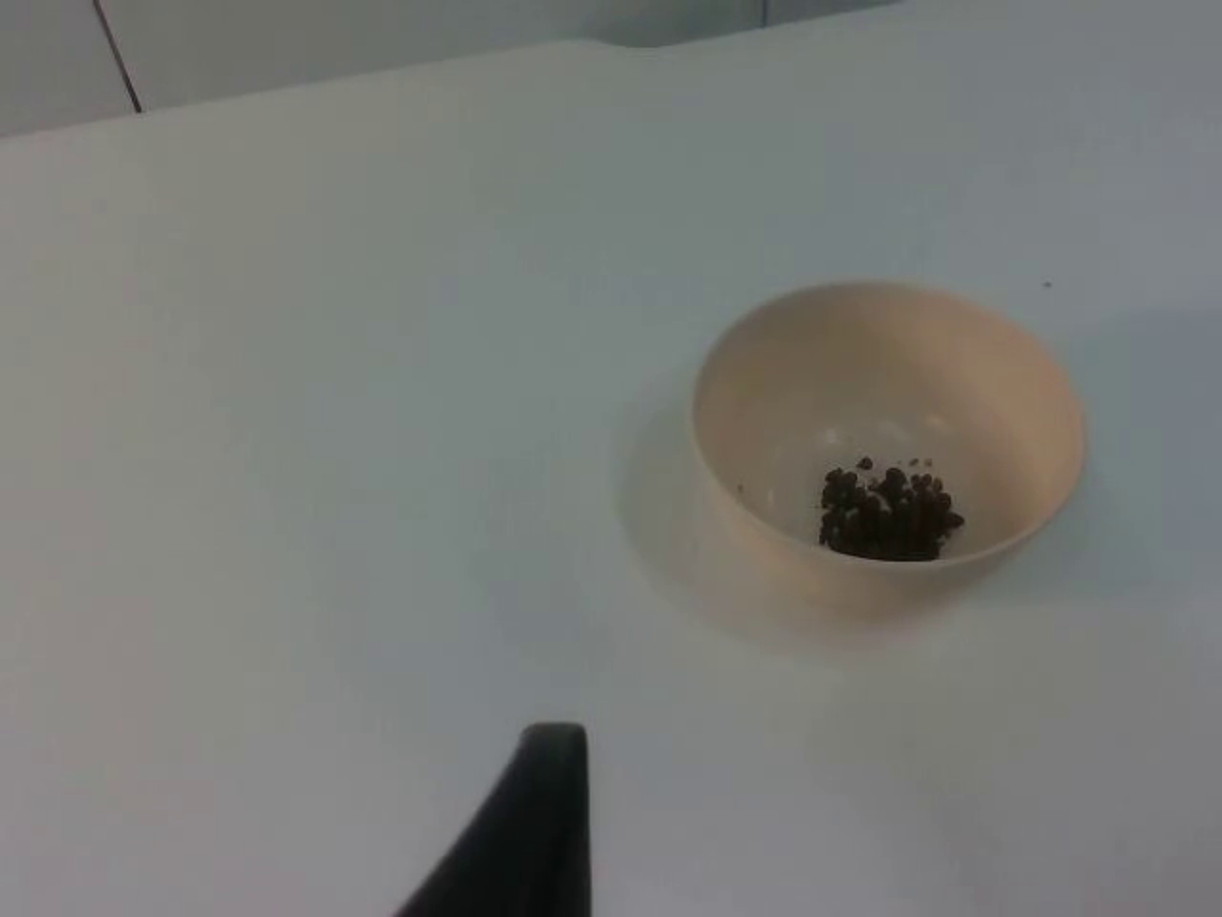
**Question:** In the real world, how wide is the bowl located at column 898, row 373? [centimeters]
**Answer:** 14.3 cm

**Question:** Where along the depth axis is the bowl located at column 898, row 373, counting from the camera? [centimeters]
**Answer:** 50.3 cm

